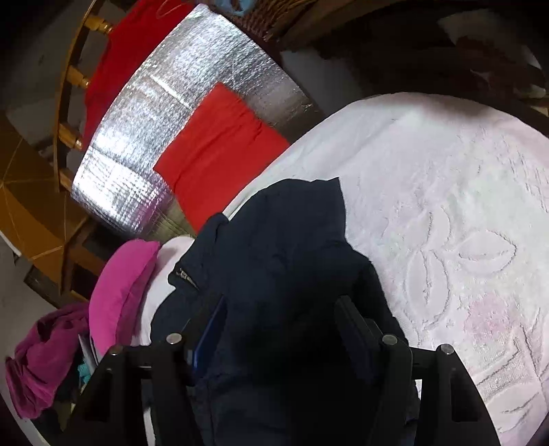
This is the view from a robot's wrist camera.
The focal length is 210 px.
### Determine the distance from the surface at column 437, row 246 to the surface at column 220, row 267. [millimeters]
~294 millimeters

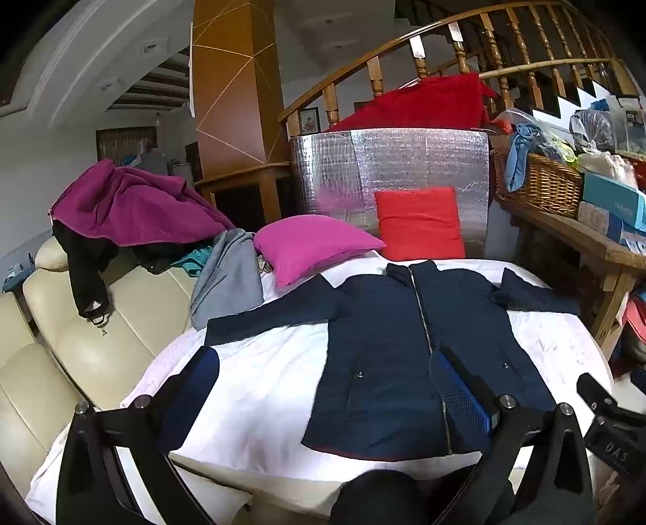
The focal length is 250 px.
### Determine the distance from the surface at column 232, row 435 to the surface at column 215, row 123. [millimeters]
~1313 millimeters

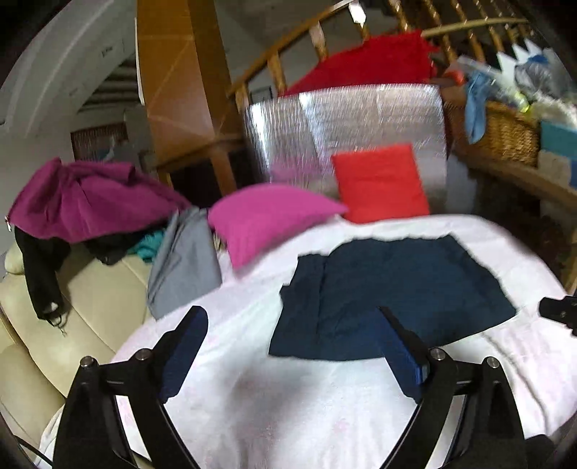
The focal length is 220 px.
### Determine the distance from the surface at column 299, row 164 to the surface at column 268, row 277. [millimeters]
~658 millimeters

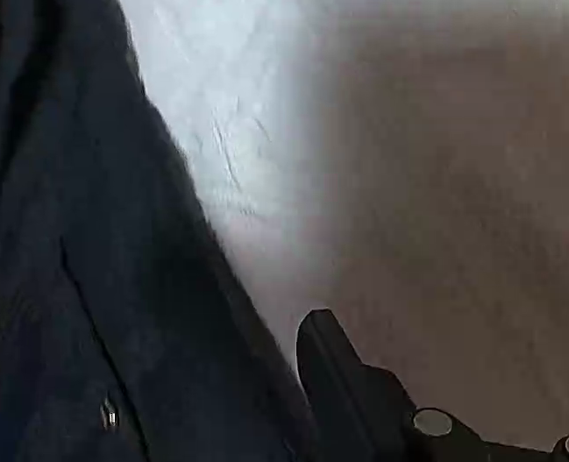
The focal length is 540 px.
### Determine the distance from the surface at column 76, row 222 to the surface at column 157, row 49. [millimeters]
~88 millimeters

